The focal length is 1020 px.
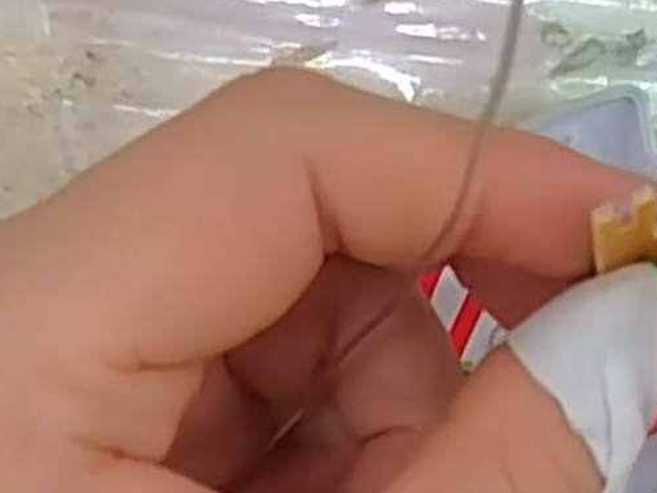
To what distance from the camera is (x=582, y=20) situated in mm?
185

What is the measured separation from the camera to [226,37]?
19.0 centimetres

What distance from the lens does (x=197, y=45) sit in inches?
7.50

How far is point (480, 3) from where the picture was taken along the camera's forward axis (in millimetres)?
186

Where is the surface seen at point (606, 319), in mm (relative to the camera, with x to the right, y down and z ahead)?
(27, 7, 97)

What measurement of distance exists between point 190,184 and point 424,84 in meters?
0.108

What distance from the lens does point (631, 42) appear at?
0.185m

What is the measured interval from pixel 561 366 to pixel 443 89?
100 mm

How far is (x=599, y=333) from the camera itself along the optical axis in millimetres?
97

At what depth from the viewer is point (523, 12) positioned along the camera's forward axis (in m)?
0.185

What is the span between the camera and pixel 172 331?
0.281ft

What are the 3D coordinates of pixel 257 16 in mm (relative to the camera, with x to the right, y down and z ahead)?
(-12, -41, 189)

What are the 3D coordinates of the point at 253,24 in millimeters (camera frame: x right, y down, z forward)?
(-12, -39, 189)

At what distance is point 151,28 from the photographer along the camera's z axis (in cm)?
19.1
